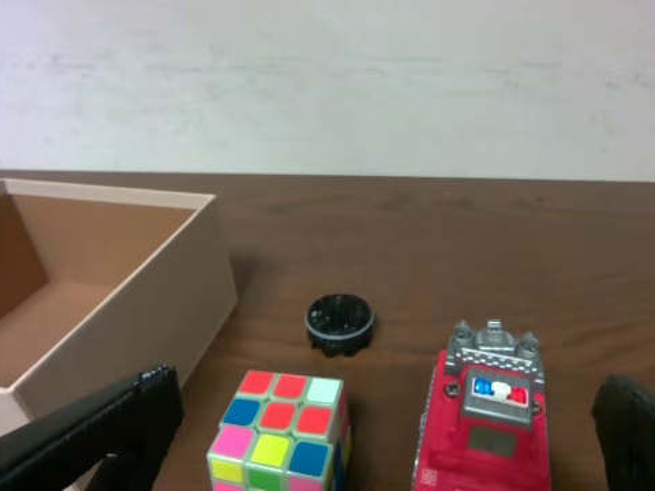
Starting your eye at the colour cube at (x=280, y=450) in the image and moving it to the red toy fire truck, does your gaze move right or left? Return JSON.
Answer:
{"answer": "right"}
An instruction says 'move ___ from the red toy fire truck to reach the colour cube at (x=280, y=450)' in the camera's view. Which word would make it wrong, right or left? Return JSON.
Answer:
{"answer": "right"}
